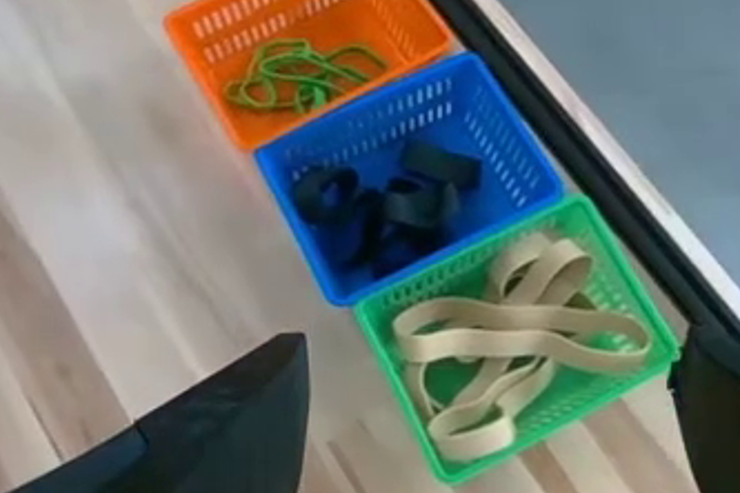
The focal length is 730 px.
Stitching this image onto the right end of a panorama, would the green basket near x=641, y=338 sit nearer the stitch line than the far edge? no
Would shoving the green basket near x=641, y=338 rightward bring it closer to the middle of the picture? no
